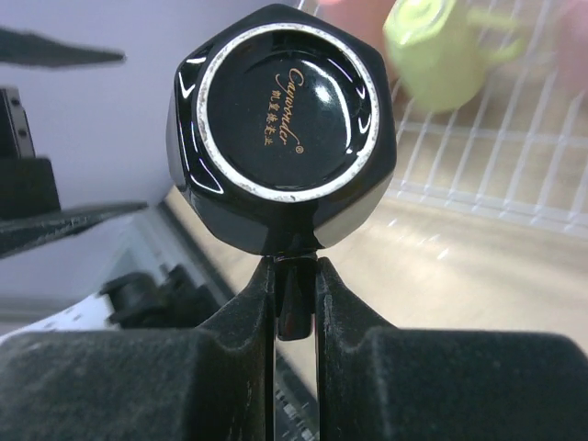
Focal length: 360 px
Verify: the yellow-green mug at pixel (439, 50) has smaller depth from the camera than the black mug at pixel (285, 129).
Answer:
nope
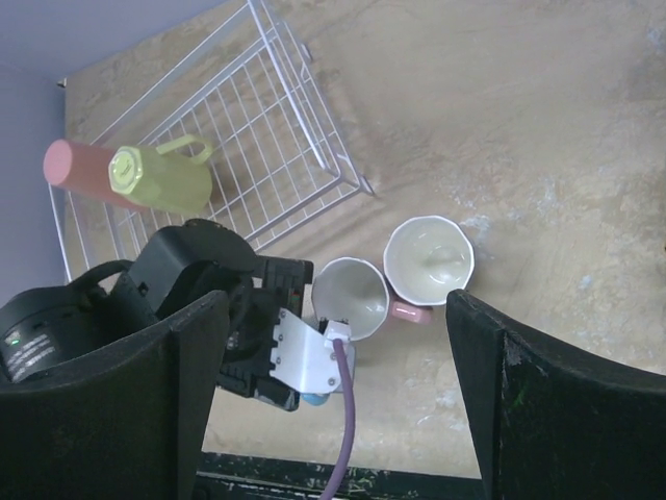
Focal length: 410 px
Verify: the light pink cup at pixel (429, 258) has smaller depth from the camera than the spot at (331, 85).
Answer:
yep
